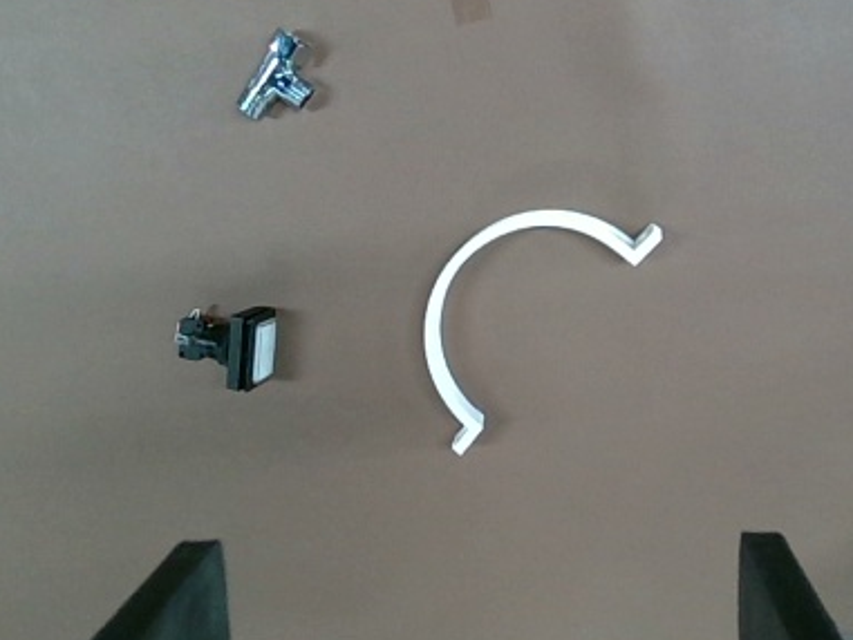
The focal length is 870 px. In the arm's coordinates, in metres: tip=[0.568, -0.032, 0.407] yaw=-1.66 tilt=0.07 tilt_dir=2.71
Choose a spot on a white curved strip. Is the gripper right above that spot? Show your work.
White curved strip: at (538, 218)
Going straight down, the gripper lands at: (541, 225)
Gap right in the picture ≈ -0.001 m
Gap up in the picture ≈ 0.005 m
Picture right, in the arm's axes = (cos(yaw), sin(yaw)) = (cos(-1.66), sin(-1.66)) = (-0.089, -0.996)
Picture up, in the arm's axes = (-sin(yaw), cos(yaw)) = (0.996, -0.089)
Move = gap right × picture right + gap up × picture up = -0.001 × (-0.089, -0.996) + 0.005 × (0.996, -0.089) = (0.005, 0.001) m
Target = tip + move = (0.568, -0.032) + (0.005, 0.001) = (0.573, -0.031) m
Length of the move = √(0.005² + 0.001²) = 0.005 m
Lined up (within 0.02 m)? 0.005 < 0.02, so yes
